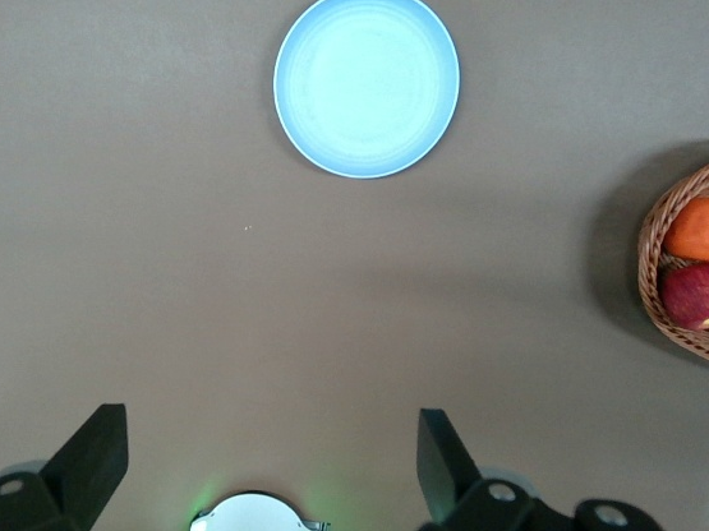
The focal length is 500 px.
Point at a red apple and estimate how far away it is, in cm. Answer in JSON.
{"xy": [686, 296], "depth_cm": 51.0}
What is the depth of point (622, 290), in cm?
60.5
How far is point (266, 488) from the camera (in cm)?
70.8
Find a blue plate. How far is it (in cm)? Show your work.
Pixel: (368, 81)
Endpoints: (274, 81), (459, 81)
Apparent span = 459 - 274 = 185 px
True span ≈ 20.0 cm
Depth = focal length · true span / apparent span = 500 · 20.0 / 185 = 54.1 cm
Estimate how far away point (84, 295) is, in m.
0.642
